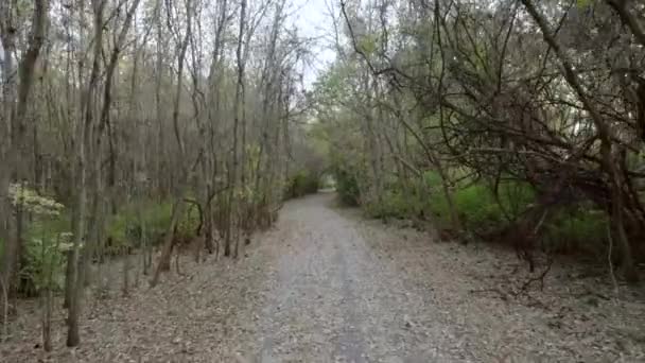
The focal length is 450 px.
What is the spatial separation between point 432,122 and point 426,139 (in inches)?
36.0

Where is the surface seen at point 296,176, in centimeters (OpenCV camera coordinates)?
(-183, -34, 3169)

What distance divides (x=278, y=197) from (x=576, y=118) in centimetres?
1338

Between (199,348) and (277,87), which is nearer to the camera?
(199,348)

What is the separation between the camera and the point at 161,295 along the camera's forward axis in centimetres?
731

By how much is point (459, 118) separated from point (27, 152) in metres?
7.62

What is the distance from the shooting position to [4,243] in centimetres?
674

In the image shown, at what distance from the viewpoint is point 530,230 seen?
7.44 metres

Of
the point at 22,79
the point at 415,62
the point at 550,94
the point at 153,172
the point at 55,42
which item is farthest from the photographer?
the point at 153,172

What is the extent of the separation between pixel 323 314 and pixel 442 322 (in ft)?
4.79

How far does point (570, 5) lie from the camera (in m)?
5.47

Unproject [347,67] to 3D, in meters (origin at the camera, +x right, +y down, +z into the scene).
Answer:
(0.92, -4.19, 16.48)

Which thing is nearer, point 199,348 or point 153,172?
point 199,348

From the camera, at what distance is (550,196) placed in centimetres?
631

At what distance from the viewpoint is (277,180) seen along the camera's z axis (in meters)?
17.5

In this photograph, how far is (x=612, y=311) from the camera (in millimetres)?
5426

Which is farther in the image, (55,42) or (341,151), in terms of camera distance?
(341,151)

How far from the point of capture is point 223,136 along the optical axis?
1268 cm

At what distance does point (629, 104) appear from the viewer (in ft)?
19.6

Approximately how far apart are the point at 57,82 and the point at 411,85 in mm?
7293

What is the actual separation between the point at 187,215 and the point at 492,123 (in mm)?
8069

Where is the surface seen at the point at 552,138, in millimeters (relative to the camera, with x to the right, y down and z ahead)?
(3263, -610, 6379)

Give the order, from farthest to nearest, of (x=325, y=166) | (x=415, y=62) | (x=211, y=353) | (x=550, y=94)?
(x=325, y=166)
(x=415, y=62)
(x=550, y=94)
(x=211, y=353)
